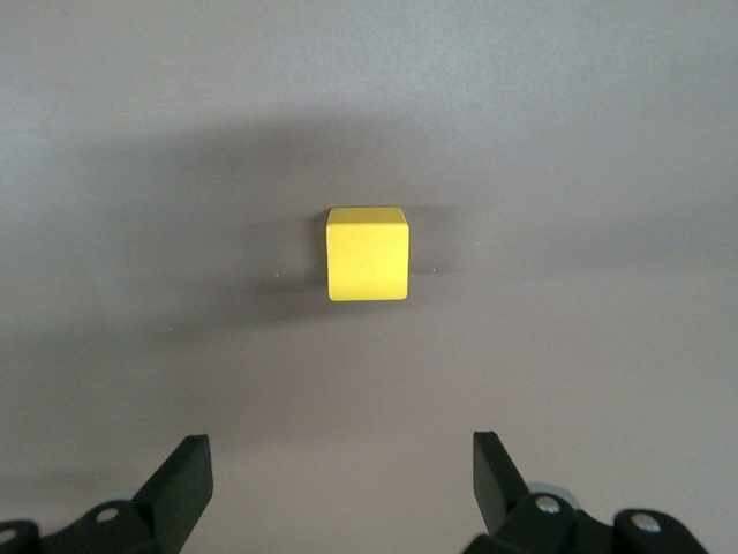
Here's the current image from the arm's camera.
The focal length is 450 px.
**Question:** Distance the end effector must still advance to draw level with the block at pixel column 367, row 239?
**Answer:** 4.4 in

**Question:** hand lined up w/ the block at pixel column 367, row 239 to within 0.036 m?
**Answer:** No

